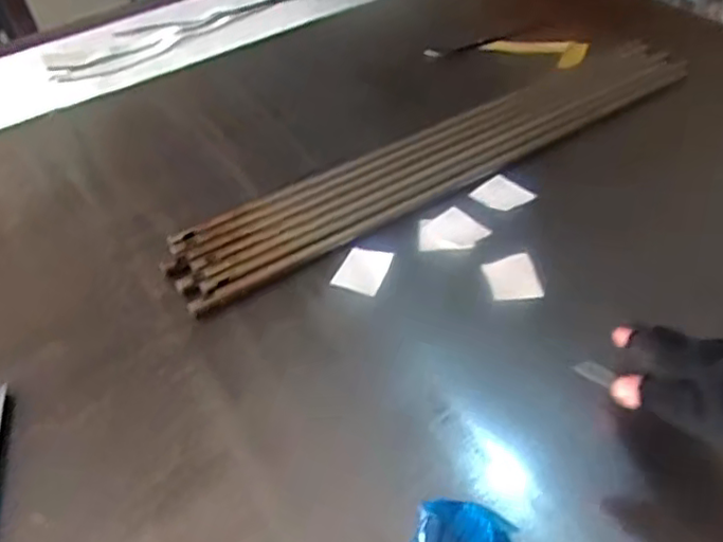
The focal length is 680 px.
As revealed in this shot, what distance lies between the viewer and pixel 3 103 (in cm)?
96.7

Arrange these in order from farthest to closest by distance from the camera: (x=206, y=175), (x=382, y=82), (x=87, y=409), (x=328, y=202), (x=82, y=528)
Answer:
(x=382, y=82) > (x=206, y=175) > (x=328, y=202) > (x=87, y=409) > (x=82, y=528)

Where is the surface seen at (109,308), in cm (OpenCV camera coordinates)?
(-25.5, 3.8, 68.4)

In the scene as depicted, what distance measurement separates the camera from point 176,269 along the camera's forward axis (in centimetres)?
71.5

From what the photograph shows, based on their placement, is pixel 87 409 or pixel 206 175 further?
pixel 206 175

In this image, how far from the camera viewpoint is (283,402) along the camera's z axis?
0.602 m

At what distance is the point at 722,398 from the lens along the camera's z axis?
0.446m

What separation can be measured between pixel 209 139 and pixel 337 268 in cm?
29.6

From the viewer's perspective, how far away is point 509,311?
2.103 feet

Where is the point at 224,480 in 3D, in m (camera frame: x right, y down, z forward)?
(-0.112, 0.172, 0.556)

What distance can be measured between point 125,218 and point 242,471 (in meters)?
0.370

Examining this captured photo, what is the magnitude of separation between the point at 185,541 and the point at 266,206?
0.361m

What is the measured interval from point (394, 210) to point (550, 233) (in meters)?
0.172

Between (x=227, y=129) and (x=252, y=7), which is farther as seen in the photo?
(x=252, y=7)

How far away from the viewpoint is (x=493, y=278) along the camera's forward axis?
2.170 ft

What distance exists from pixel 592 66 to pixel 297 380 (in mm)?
583

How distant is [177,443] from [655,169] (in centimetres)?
68.6

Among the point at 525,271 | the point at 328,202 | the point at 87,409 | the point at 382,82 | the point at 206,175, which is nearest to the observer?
the point at 87,409

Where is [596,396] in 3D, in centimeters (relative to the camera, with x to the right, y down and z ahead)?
(20.4, 10.9, 58.5)

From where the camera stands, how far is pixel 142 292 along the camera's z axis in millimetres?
701

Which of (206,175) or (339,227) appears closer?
(339,227)

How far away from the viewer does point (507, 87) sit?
1.014m

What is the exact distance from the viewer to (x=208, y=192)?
32.24 inches
